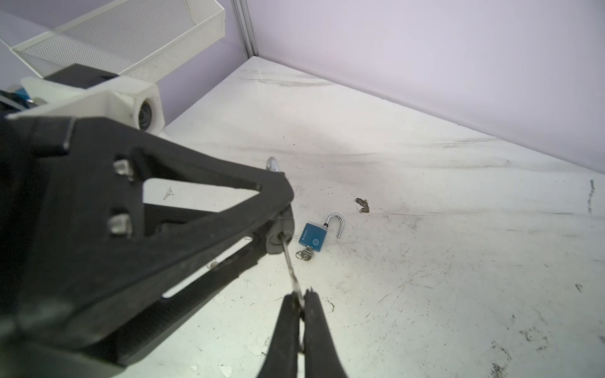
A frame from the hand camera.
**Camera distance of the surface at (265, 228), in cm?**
10.3

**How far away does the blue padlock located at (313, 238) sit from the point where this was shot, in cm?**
35.1

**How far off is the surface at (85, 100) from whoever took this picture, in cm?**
10.4

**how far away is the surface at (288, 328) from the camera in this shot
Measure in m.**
0.072

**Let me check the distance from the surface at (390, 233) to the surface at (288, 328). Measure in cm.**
32.7

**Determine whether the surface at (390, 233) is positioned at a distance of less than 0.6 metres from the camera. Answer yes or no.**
yes

